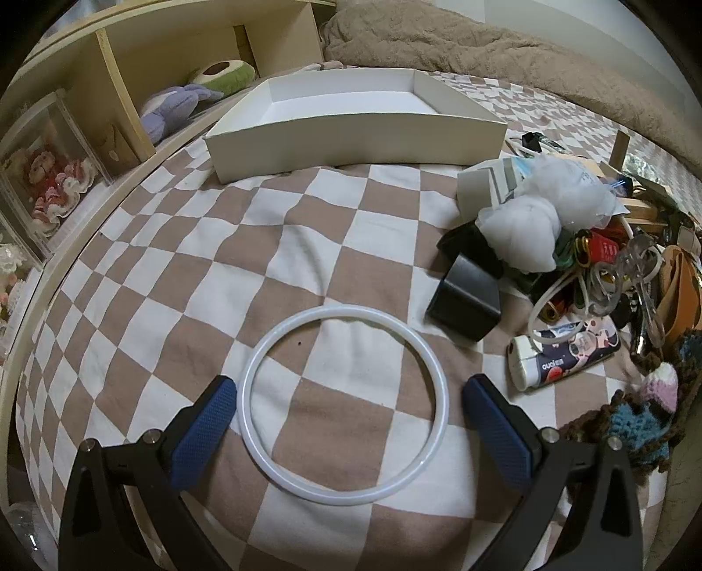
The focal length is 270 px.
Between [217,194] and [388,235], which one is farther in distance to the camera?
[217,194]

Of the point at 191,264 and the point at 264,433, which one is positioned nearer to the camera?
the point at 264,433

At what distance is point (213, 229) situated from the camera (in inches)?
6.56

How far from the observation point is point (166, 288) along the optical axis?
0.457 ft

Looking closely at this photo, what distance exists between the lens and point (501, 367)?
10.3cm

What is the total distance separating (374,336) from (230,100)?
55.0cm

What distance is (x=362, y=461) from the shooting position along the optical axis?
8.4cm

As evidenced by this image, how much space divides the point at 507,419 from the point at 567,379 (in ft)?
0.195

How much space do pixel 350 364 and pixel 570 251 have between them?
12.3 centimetres

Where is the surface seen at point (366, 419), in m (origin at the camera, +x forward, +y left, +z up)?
(0.094, -0.007, -0.044)

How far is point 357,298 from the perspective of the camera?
12.5cm

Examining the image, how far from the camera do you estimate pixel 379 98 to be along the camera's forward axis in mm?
343

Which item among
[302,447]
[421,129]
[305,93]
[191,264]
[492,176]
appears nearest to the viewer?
[302,447]

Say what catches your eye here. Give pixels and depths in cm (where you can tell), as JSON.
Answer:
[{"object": "white ring", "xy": [345, 406]}, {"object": "black block", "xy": [467, 296], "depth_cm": 10.2}, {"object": "checkered bed", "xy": [184, 281], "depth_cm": 14.1}, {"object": "empty white box", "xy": [356, 131], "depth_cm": 18.0}]

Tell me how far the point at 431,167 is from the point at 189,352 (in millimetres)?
223

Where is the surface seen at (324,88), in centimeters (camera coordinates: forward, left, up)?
(36.3, 4.2, 37.1)

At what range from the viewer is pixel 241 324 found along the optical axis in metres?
0.121

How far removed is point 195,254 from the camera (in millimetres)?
154
